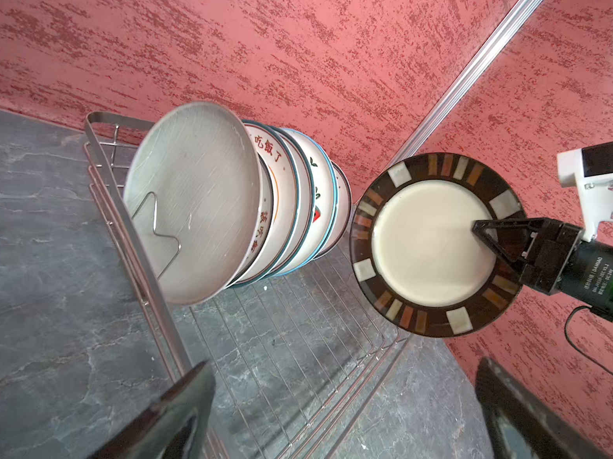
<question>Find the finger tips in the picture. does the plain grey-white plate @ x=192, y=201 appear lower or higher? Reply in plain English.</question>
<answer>The plain grey-white plate @ x=192, y=201 is higher in the picture.</answer>
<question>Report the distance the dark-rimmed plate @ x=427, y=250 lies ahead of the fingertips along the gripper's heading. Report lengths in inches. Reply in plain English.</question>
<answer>Along the gripper's pointing direction, the dark-rimmed plate @ x=427, y=250 lies ahead of the fingertips by 9.5 in.</answer>
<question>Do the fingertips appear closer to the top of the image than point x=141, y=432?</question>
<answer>Yes.</answer>
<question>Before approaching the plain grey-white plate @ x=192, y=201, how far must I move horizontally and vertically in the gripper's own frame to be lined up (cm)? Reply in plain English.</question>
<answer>In the gripper's own frame, pointing the fingers straight at the plain grey-white plate @ x=192, y=201 calls for a shift of 16.8 cm to the left and 2.5 cm down.</answer>
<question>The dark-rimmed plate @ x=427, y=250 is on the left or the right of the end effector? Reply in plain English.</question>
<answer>In the photo, the dark-rimmed plate @ x=427, y=250 is found to the right of the gripper.</answer>
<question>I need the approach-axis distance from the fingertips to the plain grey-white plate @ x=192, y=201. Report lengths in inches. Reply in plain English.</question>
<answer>The gripper's remaining advance to be level with the plain grey-white plate @ x=192, y=201 is 8.5 in.</answer>
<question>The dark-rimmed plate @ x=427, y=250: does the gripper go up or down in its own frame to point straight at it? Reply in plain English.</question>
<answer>In the tool frame, the vertical direction toward the dark-rimmed plate @ x=427, y=250 is down.</answer>
